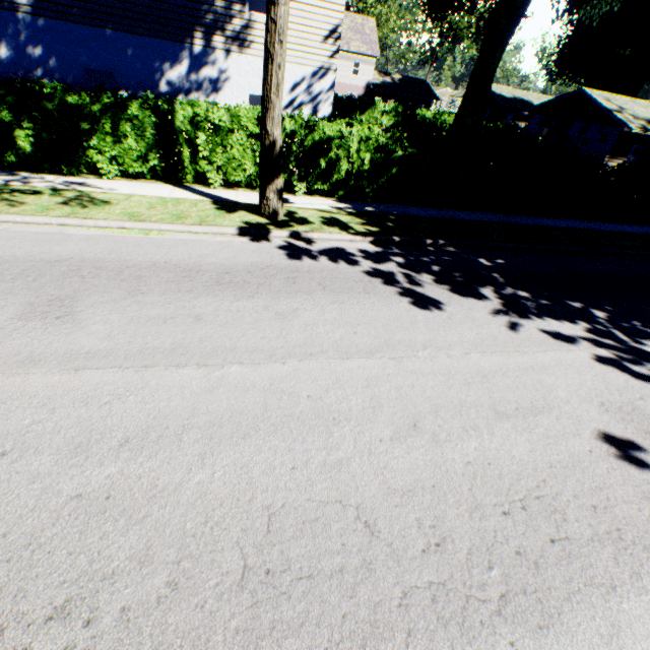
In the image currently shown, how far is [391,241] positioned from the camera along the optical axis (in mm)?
8648

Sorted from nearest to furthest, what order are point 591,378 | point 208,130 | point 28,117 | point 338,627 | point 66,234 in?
point 338,627
point 591,378
point 66,234
point 28,117
point 208,130

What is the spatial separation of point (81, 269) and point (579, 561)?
769 centimetres

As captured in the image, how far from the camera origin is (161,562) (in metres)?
2.53

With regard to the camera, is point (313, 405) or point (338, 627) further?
point (313, 405)

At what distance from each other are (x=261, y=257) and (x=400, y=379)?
4.06 m

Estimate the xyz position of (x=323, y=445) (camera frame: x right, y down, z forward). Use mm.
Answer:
(-17, 1311, 3539)

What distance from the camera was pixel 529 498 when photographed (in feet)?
11.1

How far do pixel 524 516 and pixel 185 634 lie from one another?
3.11m

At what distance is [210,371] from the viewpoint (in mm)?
4160

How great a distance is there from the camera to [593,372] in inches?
209

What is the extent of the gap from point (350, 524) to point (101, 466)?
2.38 m

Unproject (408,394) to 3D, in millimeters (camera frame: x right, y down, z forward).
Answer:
(1114, 925, 4320)

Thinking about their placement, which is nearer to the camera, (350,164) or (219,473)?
(219,473)

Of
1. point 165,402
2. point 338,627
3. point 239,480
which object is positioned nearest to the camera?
point 338,627

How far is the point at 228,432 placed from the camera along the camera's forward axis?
350 centimetres

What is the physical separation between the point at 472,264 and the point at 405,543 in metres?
7.12

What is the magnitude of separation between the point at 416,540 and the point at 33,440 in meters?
3.74

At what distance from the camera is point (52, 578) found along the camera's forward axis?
2.36 m

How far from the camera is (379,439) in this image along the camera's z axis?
370cm

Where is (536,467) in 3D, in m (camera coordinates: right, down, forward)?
(2.41, 1.62, 3.70)

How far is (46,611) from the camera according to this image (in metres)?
2.22

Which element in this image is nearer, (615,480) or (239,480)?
(239,480)
